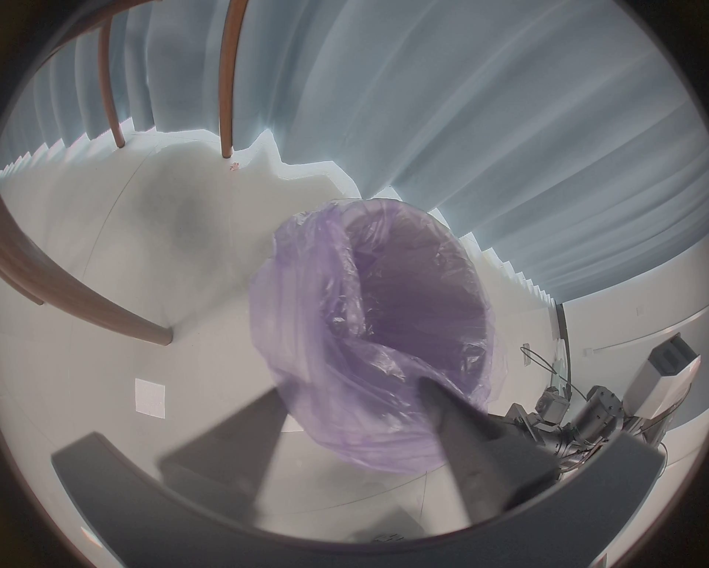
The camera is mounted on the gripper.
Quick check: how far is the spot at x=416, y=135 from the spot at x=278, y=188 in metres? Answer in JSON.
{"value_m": 0.32}
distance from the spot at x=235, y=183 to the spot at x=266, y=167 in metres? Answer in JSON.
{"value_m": 0.09}
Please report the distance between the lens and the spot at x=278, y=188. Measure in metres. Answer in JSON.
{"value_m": 0.41}
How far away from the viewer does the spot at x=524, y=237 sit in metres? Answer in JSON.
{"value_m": 0.65}
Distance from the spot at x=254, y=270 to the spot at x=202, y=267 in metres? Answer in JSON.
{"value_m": 0.10}
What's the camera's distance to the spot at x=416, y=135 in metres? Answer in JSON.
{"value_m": 0.30}
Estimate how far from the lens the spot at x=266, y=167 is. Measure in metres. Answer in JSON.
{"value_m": 0.41}
